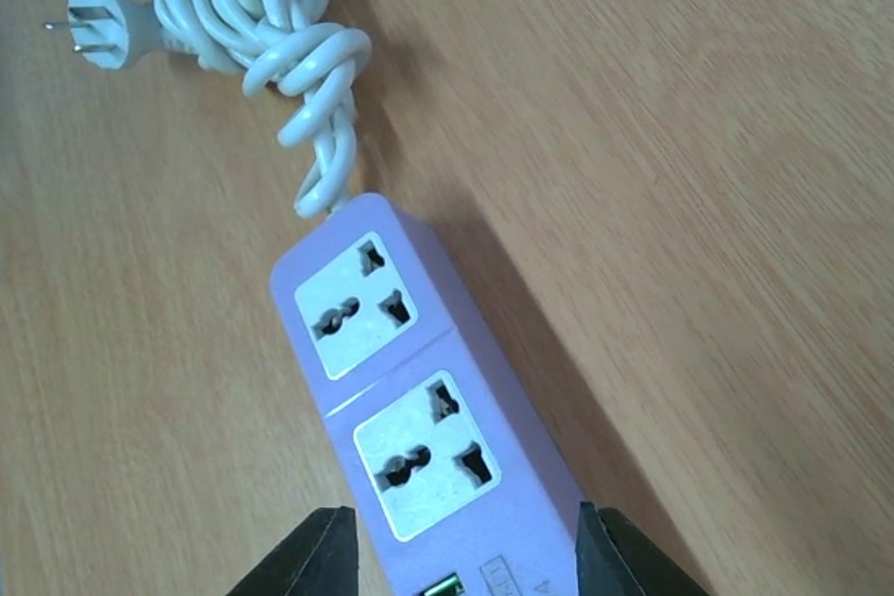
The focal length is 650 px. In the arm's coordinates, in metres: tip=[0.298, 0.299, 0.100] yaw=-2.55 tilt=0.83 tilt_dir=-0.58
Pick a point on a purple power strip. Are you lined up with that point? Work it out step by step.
Purple power strip: at (469, 496)
Spot straight below the gripper: (569, 530)
Offset right in the image ≈ -0.025 m
Offset up in the image ≈ 0.007 m
Image right, in the arm's axes = (cos(yaw), sin(yaw)) = (cos(-2.55), sin(-2.55)) = (-0.830, -0.558)
Image up, in the arm's axes = (-sin(yaw), cos(yaw)) = (0.558, -0.830)
Move = offset right × image right + offset up × image up = -0.025 × (-0.830, -0.558) + 0.007 × (0.558, -0.830) = (0.025, 0.008) m
Target = tip + move = (0.298, 0.299) + (0.025, 0.008) = (0.323, 0.307) m
Length of the move = √(0.025² + 0.008²) = 0.026 m
Lined up (within 0.02 m)? 0.026 ≥ 0.02, so no
